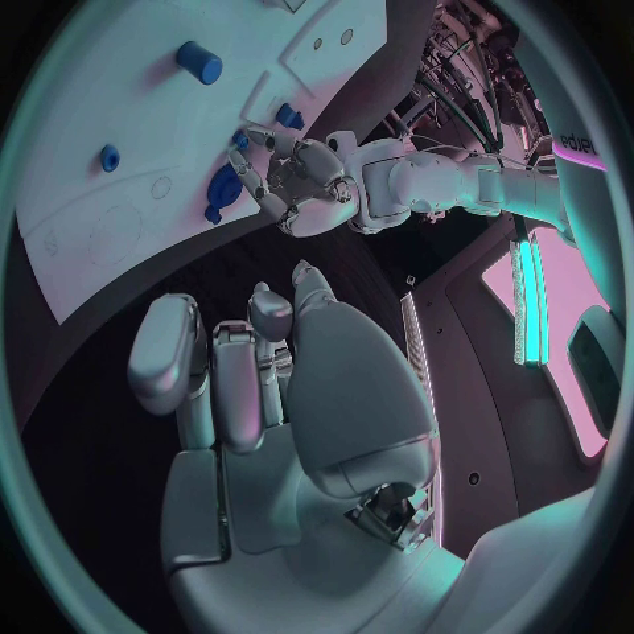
- Next: the spot at pixel (227,181) or the spot at pixel (215,237), which is closer to the camera?
= spot at pixel (227,181)
- At what distance from the camera does the spot at pixel (451,299) appear? I need it in metres. Number only.
= 2.08
- Which is closer to the camera if you compare the spot at pixel (227,176) and the spot at pixel (412,320)?
= spot at pixel (227,176)
- closest to cam between the spot at pixel (428,320) and the spot at pixel (457,338)?
= spot at pixel (457,338)
- What is the Euclidean distance between the spot at pixel (457,338) and the spot at pixel (428,320)? I need it in metres. Number only.
= 0.54
- I'd like to know the distance between the spot at pixel (227,181) and the spot at pixel (451,299). I need it in metres. Number only.
= 2.81
